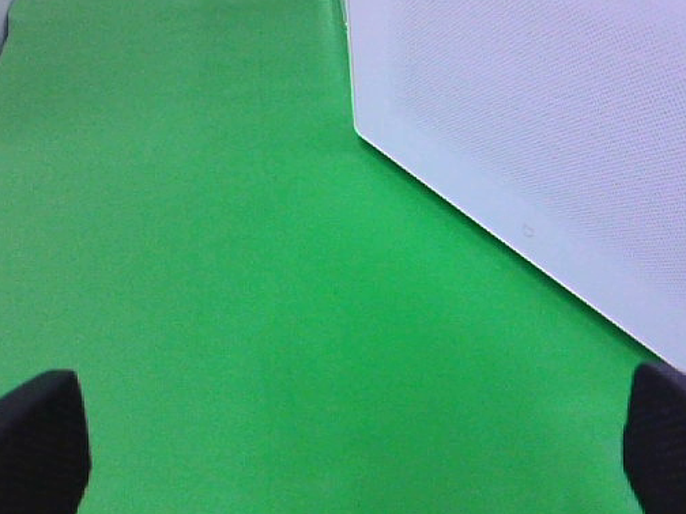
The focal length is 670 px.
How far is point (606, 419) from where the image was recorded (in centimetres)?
38.9

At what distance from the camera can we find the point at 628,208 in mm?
350

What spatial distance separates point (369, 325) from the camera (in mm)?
444

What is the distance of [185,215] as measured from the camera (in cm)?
52.3

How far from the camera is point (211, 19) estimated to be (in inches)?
27.81

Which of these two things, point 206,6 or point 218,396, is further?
point 206,6

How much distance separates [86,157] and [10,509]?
0.522 m

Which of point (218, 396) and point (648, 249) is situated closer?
point (648, 249)

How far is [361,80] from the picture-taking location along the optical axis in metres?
0.506

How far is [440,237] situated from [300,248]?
0.103 meters

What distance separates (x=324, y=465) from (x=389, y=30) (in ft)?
0.912

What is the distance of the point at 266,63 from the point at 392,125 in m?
0.201

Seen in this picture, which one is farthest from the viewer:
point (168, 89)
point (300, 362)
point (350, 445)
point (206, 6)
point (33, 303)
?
point (206, 6)

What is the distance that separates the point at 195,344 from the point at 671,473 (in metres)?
0.370

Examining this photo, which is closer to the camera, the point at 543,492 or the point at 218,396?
the point at 543,492

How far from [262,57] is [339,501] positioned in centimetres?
44.0

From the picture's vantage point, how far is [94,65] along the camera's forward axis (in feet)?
2.184

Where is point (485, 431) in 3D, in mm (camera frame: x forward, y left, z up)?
(390, -82, -101)

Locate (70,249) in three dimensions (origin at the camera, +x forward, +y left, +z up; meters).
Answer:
(0.509, 0.203, 0.006)

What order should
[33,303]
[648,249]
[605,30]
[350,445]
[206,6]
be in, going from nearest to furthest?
1. [605,30]
2. [648,249]
3. [350,445]
4. [33,303]
5. [206,6]

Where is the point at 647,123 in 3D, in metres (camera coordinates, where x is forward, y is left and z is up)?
(0.311, -0.142, 0.063)

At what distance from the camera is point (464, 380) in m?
0.412

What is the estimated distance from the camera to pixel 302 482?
38.0 cm
